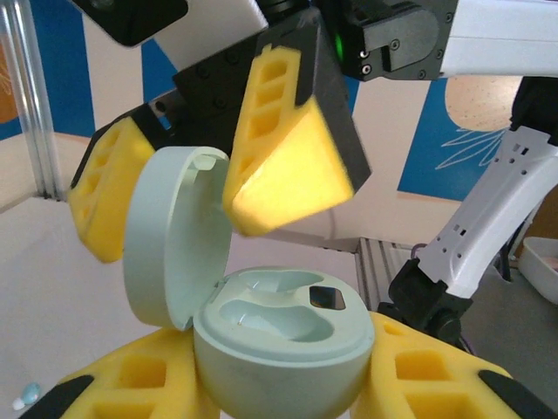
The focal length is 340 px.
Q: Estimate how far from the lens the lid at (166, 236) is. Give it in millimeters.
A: Depth: 61mm.
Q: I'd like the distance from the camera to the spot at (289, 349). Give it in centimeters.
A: Its depth is about 5.9cm.
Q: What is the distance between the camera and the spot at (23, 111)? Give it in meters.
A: I'd estimate 0.699m.
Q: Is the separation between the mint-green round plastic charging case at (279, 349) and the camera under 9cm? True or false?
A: true
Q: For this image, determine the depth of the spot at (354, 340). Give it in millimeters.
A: Close to 63mm.
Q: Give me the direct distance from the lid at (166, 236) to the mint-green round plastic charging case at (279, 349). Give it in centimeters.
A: ~2.8cm
